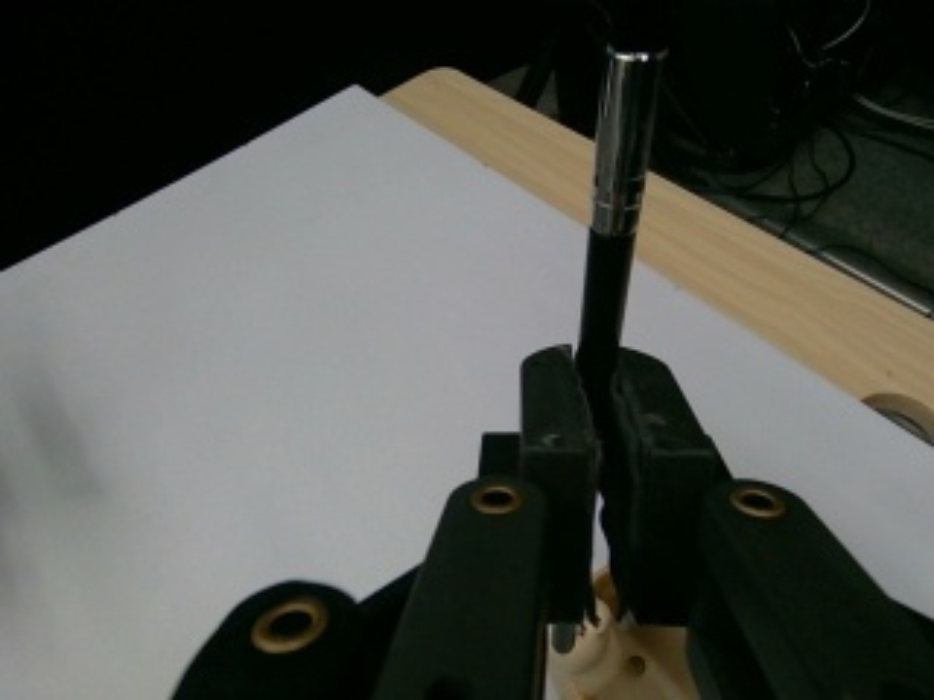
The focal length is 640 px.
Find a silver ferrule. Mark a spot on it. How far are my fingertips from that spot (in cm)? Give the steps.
Where the fingertips would meet: pixel (574, 386), depth ≈ 11.2 cm
Silver ferrule: pixel (634, 68), depth ≈ 7.1 cm
Forward = object depth − fingertip depth = 7.1 − 11.2 = -4.1 cm
Right of the fingertips ≈ 0.4 cm
Down from the fingertips ≈ -3.8 cm
Straight-line distance = √(forward² + right² + down²) = √((-4.1)² + 0.4² + (-3.8)²) = 5.6 cm
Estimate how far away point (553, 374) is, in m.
0.100
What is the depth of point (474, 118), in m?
0.587
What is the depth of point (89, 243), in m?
0.525
